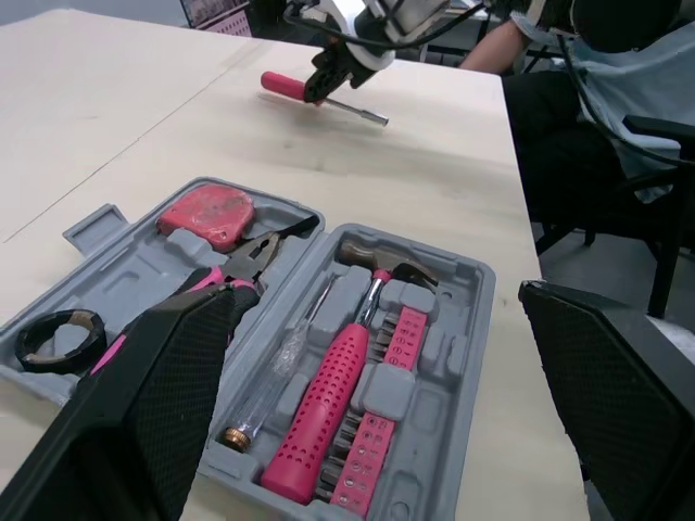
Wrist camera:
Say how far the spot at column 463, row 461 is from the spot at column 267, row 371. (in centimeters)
10.8

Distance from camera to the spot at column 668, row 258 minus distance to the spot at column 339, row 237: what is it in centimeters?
60.3

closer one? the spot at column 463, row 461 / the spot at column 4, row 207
spot at column 463, row 461

